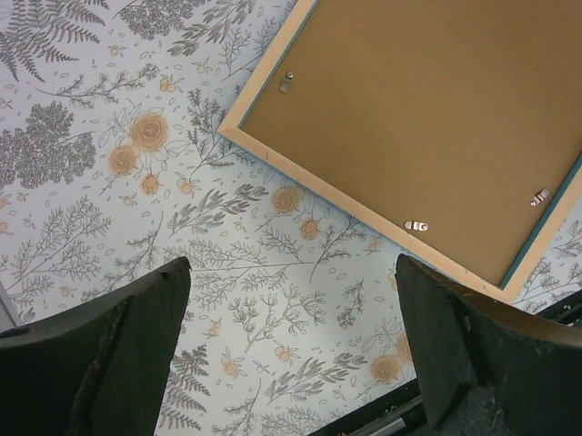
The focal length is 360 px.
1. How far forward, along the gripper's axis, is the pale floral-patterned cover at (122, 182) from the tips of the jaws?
190 mm
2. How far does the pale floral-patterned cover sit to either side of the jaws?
180 mm left
